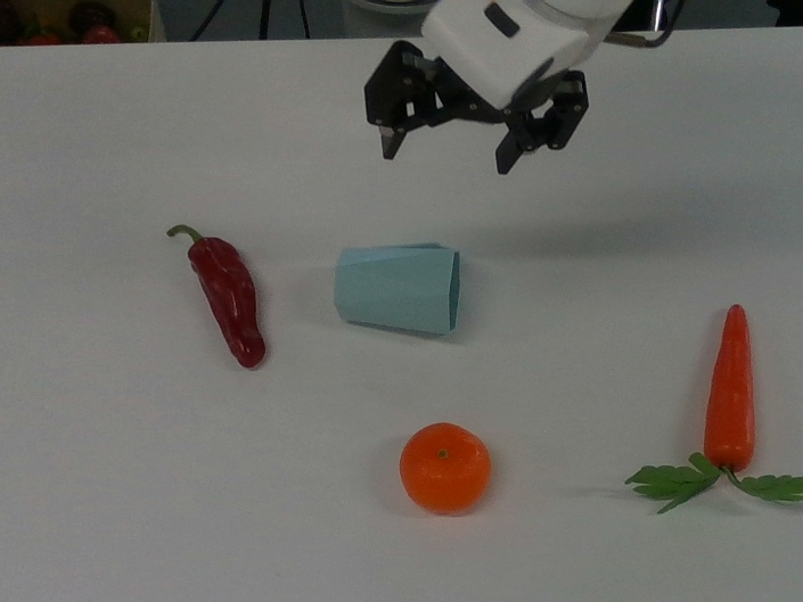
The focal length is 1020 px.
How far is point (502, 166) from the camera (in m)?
0.78
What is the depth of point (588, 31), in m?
0.59
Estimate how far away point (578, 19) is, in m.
0.58
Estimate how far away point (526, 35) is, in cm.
57.4
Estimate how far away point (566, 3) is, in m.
0.57
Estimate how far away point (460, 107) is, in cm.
68.9
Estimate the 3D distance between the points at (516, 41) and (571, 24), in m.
0.04
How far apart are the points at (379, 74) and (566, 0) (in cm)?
17.2
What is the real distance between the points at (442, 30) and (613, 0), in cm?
9.8
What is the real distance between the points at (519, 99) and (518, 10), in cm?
8.7
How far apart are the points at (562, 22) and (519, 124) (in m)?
0.14
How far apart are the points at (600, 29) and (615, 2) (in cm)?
2.3
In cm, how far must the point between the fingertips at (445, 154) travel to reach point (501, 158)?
4.4
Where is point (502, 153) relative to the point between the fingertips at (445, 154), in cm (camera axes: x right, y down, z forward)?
4.4, -0.2, 0.6
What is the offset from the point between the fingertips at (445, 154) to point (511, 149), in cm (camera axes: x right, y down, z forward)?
5.0, -0.1, -0.9
